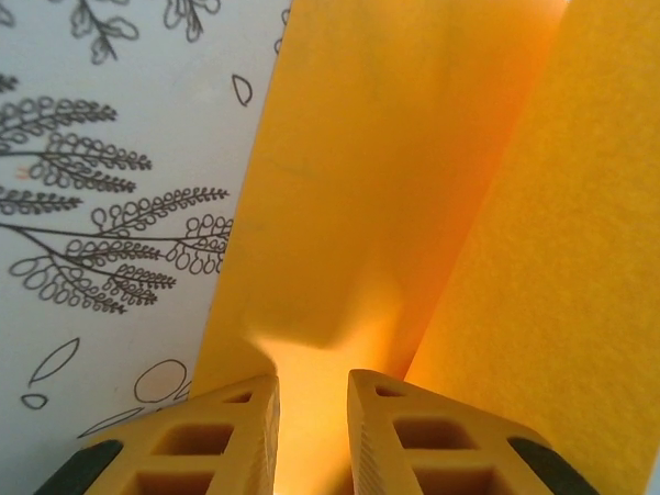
lateral gap from the fingertips to the paper at pixel (112,83): Left 22 mm
the paper at pixel (112,83) vertical alignment error from the gripper axis, hand camera: Up 66 mm
gripper-frame in-plane end effector move to the yellow block at pixel (541,338): Right 35 mm, up 29 mm
sensor-to-yellow block at pixel (541,338) distance: 65 mm
